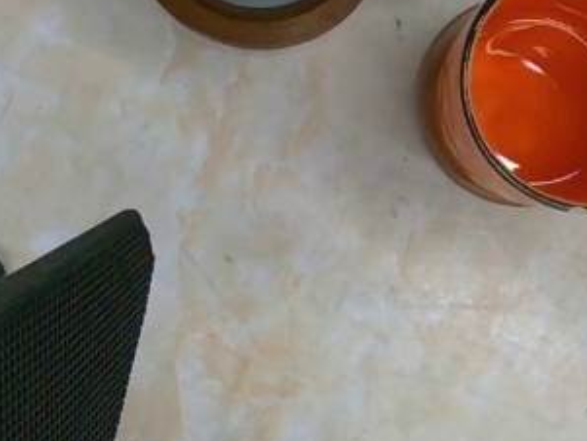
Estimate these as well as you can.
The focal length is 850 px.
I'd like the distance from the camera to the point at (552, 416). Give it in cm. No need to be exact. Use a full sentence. The estimated depth of the point at (552, 416) from the camera is 36 cm.
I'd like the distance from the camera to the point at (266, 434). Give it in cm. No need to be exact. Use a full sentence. The estimated depth of the point at (266, 434) from the camera is 36 cm.
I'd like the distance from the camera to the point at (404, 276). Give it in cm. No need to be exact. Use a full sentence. The estimated depth of the point at (404, 276) from the camera is 36 cm.
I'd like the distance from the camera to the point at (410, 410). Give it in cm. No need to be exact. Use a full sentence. The estimated depth of the point at (410, 410) from the camera is 36 cm.
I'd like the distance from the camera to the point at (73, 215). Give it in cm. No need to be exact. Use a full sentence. The estimated depth of the point at (73, 215) from the camera is 36 cm.
